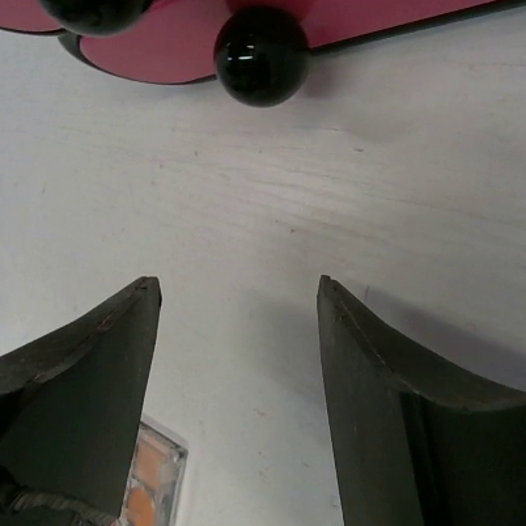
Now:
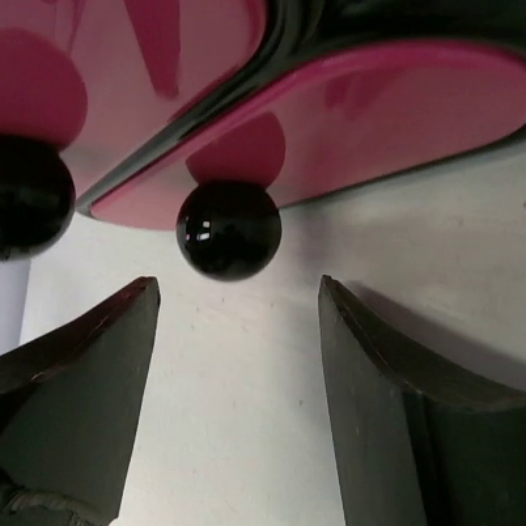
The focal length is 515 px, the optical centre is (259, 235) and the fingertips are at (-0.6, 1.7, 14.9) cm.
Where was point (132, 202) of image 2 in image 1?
[137, 35]
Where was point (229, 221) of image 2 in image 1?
[269, 48]
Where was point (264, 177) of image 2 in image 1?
[300, 10]
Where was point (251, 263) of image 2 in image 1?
[271, 95]
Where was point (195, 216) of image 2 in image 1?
[239, 40]
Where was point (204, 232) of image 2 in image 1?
[247, 54]
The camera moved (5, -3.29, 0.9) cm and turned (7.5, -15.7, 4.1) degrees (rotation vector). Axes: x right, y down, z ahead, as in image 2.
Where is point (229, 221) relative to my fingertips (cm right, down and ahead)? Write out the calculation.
Same point in image 1: (269, 48)
Lens distortion: small
Corrected for the turn = (269, 48) rotated by (-7.5, 15.7, -4.1) degrees = (400, 110)
Shift in x = 400 - 229 = 171 px
Pixels from centre = 400 - 259 = 141 px
Depth = (focal length × move right - pixels from centre × move ahead) / shift = (515 × 5 - 141 × 0.9) / 171 = (2575 - 126.9) / 171 = 2448.1 / 171 = 14.3 cm
Right of the camera = (x - centre x) × depth / focal length = (229 - 259) × 14.3 / 515 = -0.8 cm
Down from the camera = (y - centre y) × depth / focal length = (221 - 235) × 14.3 / 515 = -0.4 cm
From the fingertips = (right, down, depth) - fingertips = (-0.8, -0.4, 14.3) - (-0.6, 1.7, 14.9) = (-0.2, -2.1, -0.6) cm
Between the fingers? maybe
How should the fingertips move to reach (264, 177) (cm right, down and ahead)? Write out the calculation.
Same point in image 1: (300, 10)
Lens distortion: small
Corrected for the turn = (300, 10) rotated by (-7.5, 15.7, -4.1) degrees = (429, 69)
Shift in x = 429 - 264 = 165 px
Pixels from centre = 429 - 259 = 170 px
Depth = (focal length × move right - pixels from centre × move ahead) / shift = (515 × 5 - 170 × 0.9) / 165 = (2575 - 153) / 165 = 2422 / 165 = 14.7 cm
Right of the camera = (x - centre x) × depth / focal length = (264 - 259) × 14.7 / 515 = 0.1 cm
Down from the camera = (y - centre y) × depth / focal length = (177 - 235) × 14.7 / 515 = -1.7 cm
From the fingertips = (right, down, depth) - fingertips = (0.1, -1.7, 14.7) - (-0.6, 1.7, 14.9) = (0.7, -3.4, -0.2) cm
Between the fingers? no
